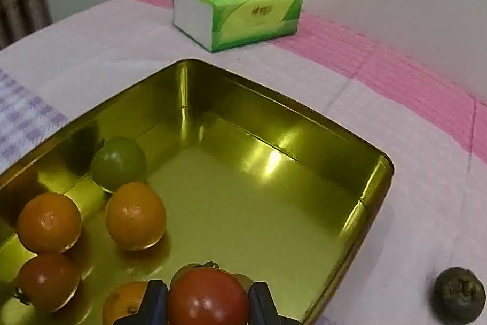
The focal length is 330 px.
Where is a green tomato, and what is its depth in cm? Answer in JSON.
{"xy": [117, 161], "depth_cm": 20.0}
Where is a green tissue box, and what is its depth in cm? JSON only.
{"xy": [236, 9], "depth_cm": 31.0}
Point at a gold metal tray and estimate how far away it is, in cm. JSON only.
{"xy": [311, 142], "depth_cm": 21.7}
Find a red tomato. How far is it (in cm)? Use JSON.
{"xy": [207, 307], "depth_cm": 10.5}
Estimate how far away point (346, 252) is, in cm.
18.8
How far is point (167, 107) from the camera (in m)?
0.26
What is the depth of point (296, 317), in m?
0.17
